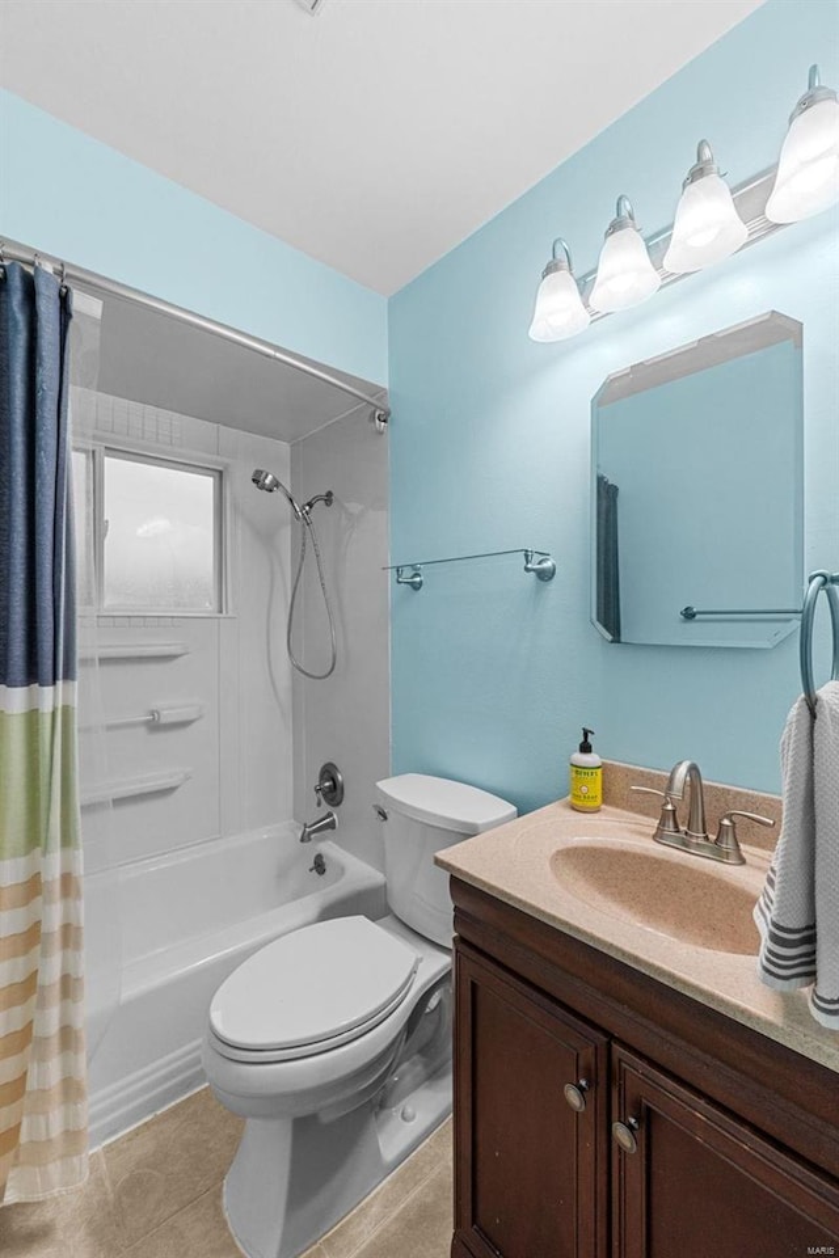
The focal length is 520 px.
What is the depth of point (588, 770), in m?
1.184
